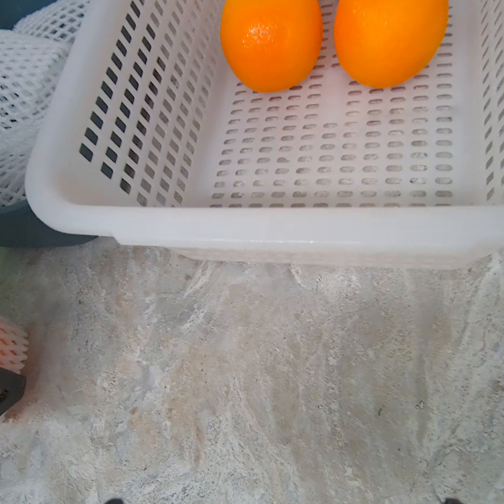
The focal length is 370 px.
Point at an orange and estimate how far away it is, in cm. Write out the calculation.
Location: (393, 8)
Endpoints: (333, 25), (446, 25)
Apparent size = 446 − 333 = 113 px
Physical size ≈ 7.4 cm
Distance = focal length × physical size / apparent size = 370 × 7.4 / 113 = 24.2 cm
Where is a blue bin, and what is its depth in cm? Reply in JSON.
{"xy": [10, 225], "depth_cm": 26.4}
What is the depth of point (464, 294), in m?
0.223
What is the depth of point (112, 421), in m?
0.248
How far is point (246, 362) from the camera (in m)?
0.240
